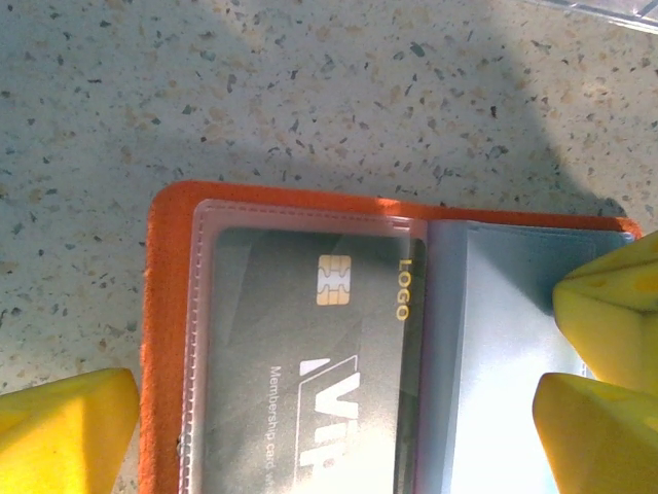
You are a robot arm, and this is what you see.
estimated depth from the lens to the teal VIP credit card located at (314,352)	9.2 cm
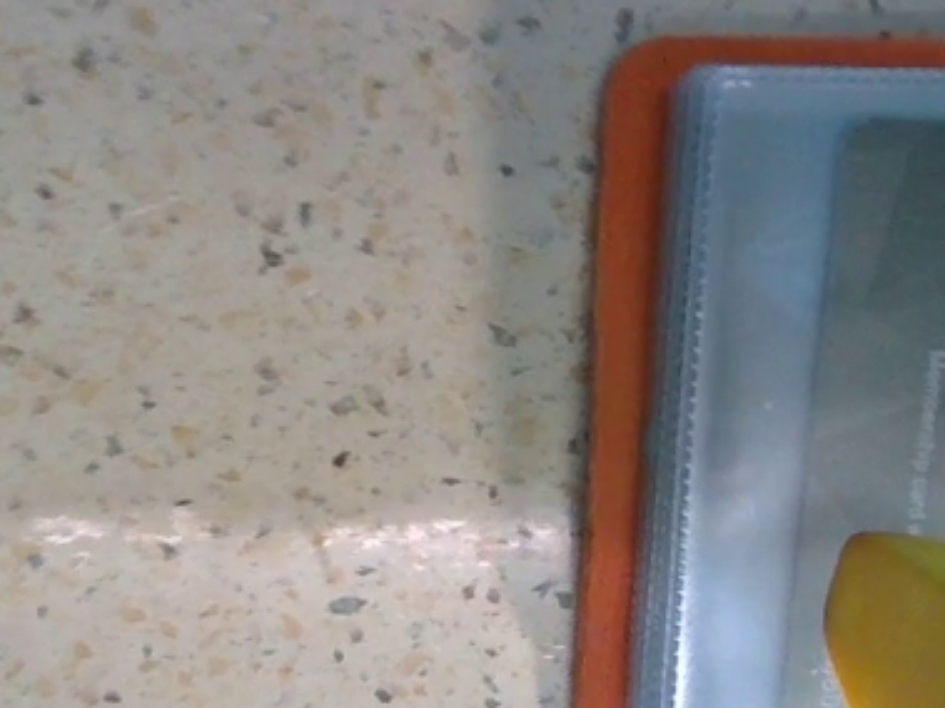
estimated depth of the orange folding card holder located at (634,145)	12.1 cm
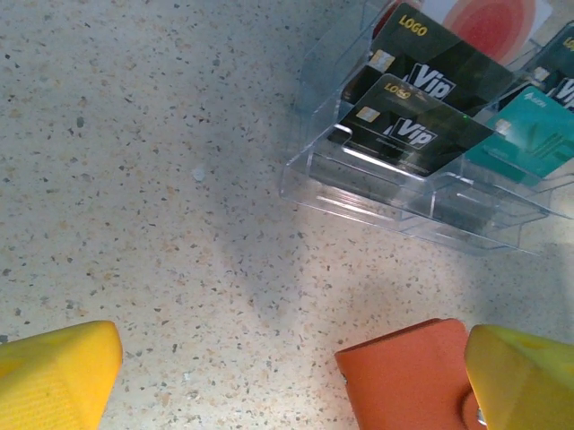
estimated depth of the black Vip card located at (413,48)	17.4 cm
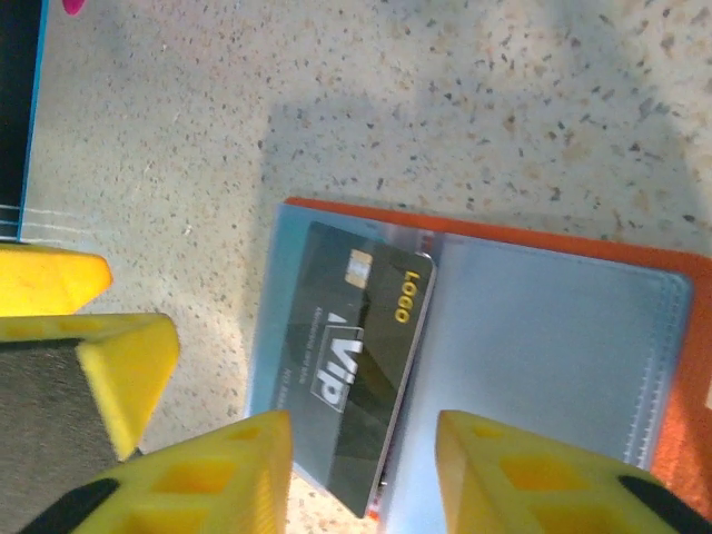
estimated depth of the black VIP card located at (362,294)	13.9 cm
